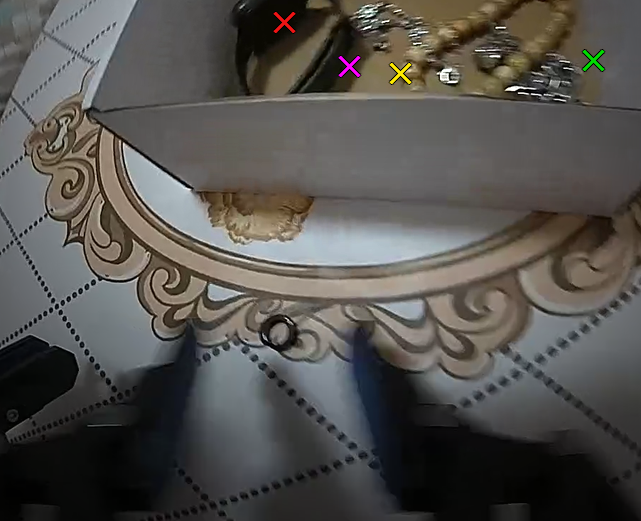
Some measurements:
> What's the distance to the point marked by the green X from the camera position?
around 13.9 centimetres
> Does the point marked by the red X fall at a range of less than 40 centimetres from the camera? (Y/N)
Y
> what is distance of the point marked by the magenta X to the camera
around 17.5 centimetres
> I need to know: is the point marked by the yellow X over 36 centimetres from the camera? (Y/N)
N
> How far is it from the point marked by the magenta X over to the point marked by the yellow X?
around 2.5 centimetres
